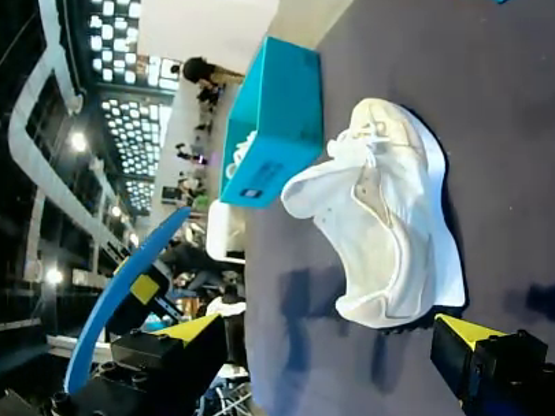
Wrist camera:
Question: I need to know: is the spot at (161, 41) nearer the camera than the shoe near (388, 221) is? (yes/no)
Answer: no

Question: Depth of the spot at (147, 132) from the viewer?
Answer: 7.64 m

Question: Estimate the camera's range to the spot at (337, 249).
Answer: 0.30 m

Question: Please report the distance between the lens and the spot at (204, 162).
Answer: 7.44 m

